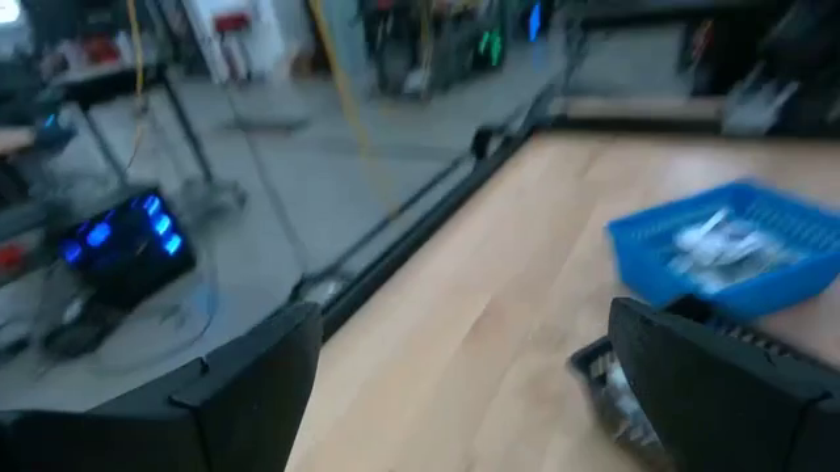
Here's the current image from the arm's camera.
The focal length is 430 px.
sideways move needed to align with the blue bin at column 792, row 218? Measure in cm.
29.4 to the right
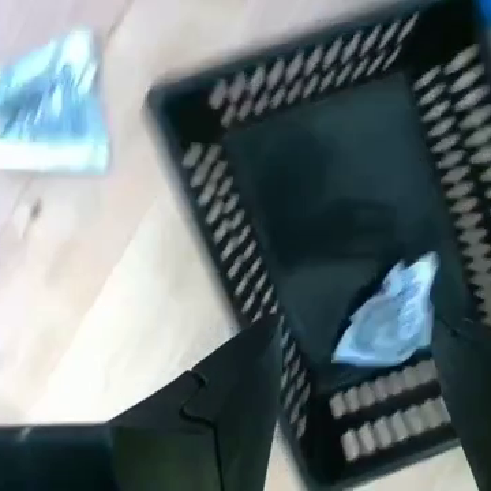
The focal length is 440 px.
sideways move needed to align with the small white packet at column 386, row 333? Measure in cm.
2.2 to the right
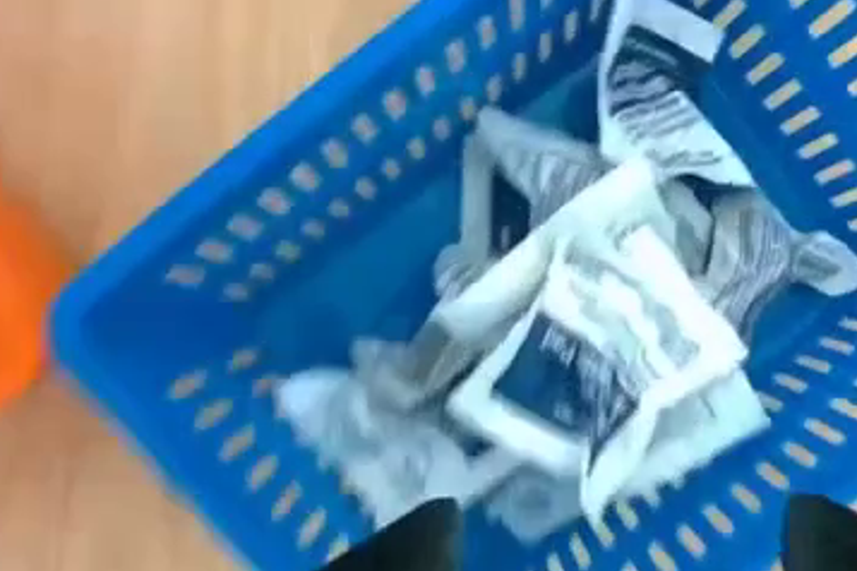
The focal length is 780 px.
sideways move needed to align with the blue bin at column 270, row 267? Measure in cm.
6.8 to the left
